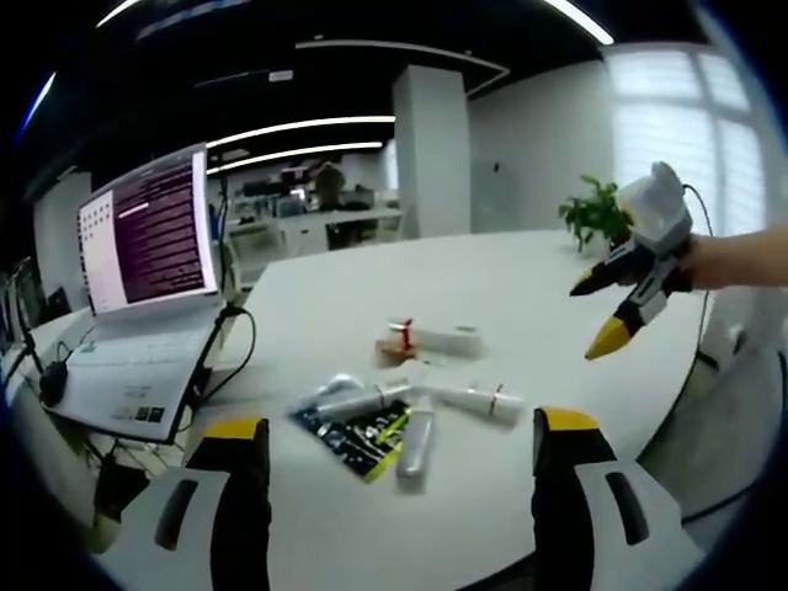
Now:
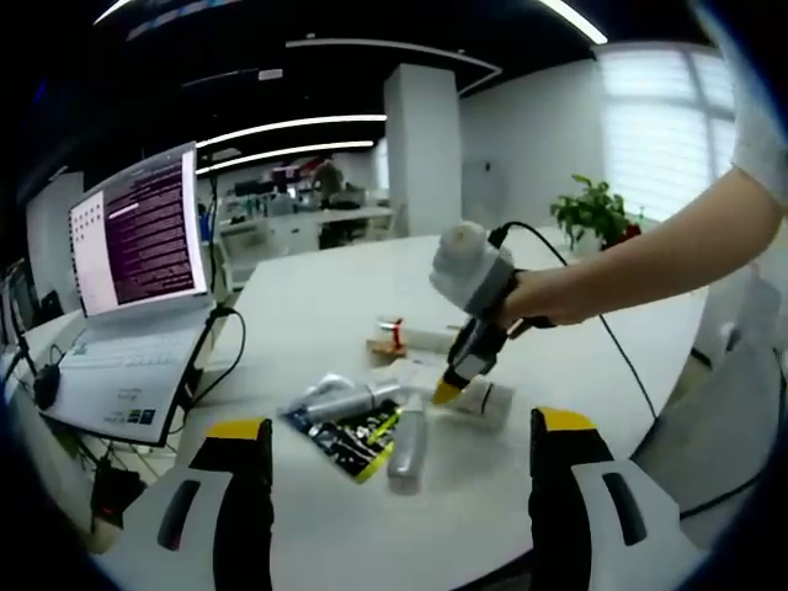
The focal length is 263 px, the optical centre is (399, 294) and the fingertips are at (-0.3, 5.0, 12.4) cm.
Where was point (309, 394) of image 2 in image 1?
[319, 394]
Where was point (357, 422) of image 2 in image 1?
[366, 422]
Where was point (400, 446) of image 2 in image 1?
[409, 446]
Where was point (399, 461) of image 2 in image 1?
[408, 460]
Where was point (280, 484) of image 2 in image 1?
[281, 485]
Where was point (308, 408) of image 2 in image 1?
[318, 407]
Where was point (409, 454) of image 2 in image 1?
[418, 454]
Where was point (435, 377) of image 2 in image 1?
[444, 378]
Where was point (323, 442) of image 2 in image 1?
[331, 442]
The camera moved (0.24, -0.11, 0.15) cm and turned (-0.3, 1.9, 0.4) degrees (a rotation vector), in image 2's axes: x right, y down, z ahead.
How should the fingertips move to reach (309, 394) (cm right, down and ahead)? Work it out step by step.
Same point in image 1: (319, 394)
Lens distortion: small
Corrected for the turn = (319, 394) rotated by (0.3, -1.9, -0.4) degrees = (310, 394)
Disparity in x = 310 − 309 = 1 px, too small to triangulate
Depth ≈ 34.3 cm
Right of the camera ≈ -12.9 cm
Down from the camera ≈ 14.5 cm
Offset = (right, down, depth) − fingertips = (-12.9, 14.5, 34.3) − (-0.3, 5.0, 12.4) = (-12.6, 9.5, 21.9) cm
Between the fingers? no
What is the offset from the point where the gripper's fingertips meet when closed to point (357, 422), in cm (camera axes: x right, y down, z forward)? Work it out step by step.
Same point in image 1: (366, 422)
Lens distortion: small
Corrected for the turn = (366, 422) rotated by (0.3, -1.9, -0.4) degrees = (358, 421)
Disparity in x = 358 − 357 = 1 px, too small to triangulate
Depth ≈ 29.2 cm
Right of the camera ≈ -5.1 cm
Down from the camera ≈ 15.8 cm
Offset = (right, down, depth) − fingertips = (-5.1, 15.8, 29.2) − (-0.3, 5.0, 12.4) = (-4.8, 10.8, 16.8) cm
Between the fingers? no
